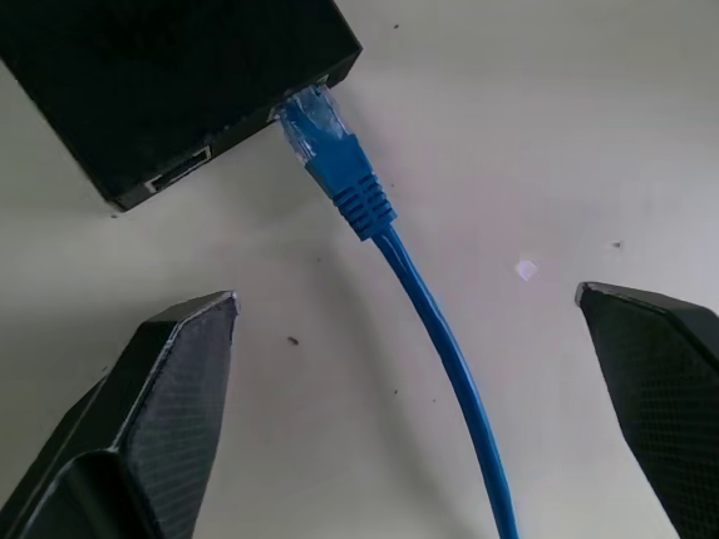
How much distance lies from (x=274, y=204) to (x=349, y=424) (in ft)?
0.172

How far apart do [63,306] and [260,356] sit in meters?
0.041

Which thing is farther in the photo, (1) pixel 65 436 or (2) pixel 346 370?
(2) pixel 346 370

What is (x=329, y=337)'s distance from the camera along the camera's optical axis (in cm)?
11.1

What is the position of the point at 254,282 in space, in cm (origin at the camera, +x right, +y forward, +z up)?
(-2.3, 10.9, -0.3)

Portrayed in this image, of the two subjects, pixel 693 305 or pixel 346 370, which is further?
pixel 346 370

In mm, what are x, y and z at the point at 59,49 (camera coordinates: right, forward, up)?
(-52, 84, 38)

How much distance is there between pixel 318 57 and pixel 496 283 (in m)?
0.067

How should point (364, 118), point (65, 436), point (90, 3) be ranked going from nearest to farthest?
point (65, 436) < point (90, 3) < point (364, 118)

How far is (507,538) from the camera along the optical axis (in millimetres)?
110

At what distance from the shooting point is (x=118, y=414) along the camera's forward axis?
60 millimetres

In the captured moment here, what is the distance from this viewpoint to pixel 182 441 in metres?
0.071

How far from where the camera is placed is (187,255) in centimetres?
10.6

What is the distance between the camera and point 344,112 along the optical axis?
11.7 cm

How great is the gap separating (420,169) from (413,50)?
30 mm

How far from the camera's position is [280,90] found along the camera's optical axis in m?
0.096

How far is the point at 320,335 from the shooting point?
11.1 cm

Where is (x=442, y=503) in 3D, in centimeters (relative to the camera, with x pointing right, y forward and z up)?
(1.9, 11.5, -5.5)

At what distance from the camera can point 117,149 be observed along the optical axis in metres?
0.087

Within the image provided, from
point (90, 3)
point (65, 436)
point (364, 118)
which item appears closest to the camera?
point (65, 436)

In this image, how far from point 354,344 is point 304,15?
2.72 inches

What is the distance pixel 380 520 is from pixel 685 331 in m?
0.076

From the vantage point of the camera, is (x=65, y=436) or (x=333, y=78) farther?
(x=333, y=78)
